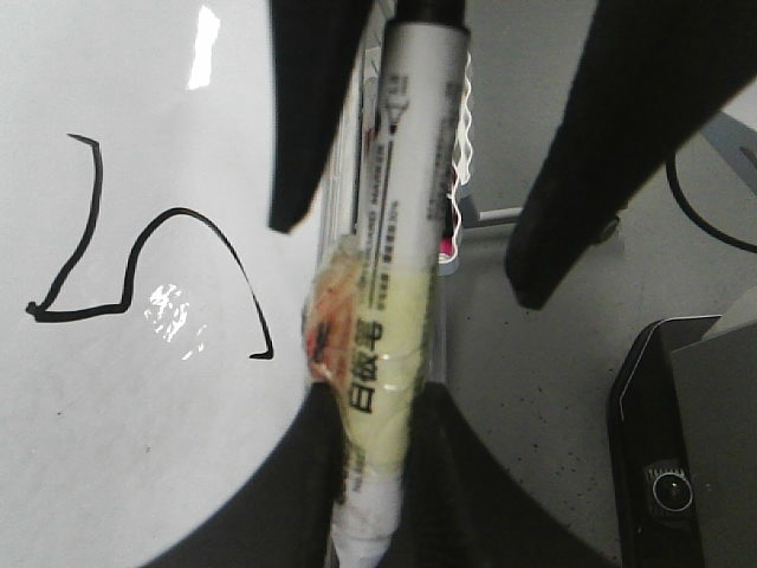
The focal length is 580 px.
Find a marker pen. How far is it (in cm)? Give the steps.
Location: (408, 154)
Edge pixels: (359, 278), (433, 287)
Size in pixels = sqrt((433 - 359)^2 + (287 - 278)^2) = 75 px
Actual size ≈ 1.3 cm
Distance = focal length * actual size / size in pixels = 580 * 1.3 / 75 = 10.1 cm
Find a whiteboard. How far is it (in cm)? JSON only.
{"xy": [140, 411], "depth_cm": 24.6}
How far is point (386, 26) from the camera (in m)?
0.09
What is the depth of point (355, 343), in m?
0.10
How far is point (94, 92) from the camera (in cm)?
27.9
